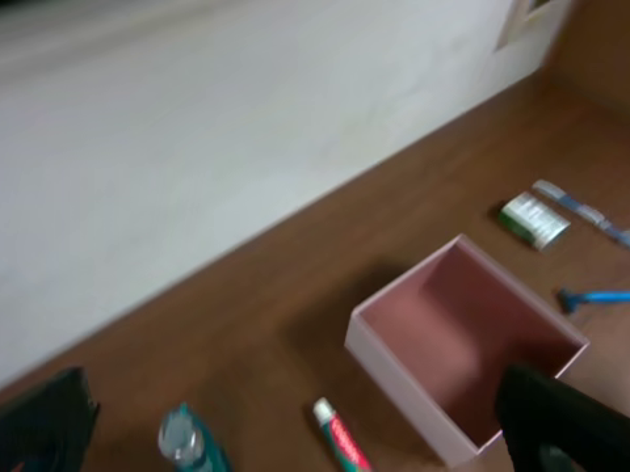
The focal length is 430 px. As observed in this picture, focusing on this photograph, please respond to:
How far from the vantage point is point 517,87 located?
3.126ft

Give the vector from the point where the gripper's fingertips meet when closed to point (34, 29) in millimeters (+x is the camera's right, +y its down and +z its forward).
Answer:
(-213, -194, 224)

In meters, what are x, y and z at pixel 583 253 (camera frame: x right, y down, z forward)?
(0.421, 0.028, 0.681)

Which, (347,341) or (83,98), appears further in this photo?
(347,341)

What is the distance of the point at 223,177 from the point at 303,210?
0.198 meters

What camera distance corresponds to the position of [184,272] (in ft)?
2.072

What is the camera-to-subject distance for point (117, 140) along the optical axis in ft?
1.377

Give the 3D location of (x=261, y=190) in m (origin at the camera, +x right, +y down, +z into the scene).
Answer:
(-0.079, -0.066, 0.624)

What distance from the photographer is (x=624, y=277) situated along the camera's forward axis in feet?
2.150

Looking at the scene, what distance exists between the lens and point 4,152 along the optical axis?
1.172 ft

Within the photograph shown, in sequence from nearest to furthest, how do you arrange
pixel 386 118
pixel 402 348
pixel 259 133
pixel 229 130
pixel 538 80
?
pixel 229 130, pixel 259 133, pixel 402 348, pixel 386 118, pixel 538 80

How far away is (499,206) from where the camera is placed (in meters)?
0.736

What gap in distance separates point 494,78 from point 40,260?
862 mm

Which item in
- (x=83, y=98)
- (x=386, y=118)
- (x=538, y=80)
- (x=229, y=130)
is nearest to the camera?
(x=83, y=98)

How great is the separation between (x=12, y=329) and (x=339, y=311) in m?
0.410

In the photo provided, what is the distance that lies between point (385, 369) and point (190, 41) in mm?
411

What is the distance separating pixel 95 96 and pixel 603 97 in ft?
3.301

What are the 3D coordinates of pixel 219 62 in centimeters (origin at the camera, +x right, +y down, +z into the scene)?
(-9.9, -18.1, 43.9)

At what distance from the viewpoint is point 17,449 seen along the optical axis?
0.069m

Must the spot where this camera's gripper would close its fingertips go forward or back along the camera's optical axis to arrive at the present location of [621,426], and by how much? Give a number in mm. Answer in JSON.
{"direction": "back", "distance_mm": 29}

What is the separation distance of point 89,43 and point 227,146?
0.648 feet

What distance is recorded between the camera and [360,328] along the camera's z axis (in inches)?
20.04

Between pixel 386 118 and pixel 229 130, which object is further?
pixel 386 118

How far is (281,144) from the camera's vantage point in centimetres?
58.7

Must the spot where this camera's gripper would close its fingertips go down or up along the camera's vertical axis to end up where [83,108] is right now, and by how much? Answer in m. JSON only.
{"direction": "up", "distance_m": 0.150}

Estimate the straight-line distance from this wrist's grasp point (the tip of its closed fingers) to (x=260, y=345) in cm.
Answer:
49.8

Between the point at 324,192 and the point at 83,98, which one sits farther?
the point at 324,192
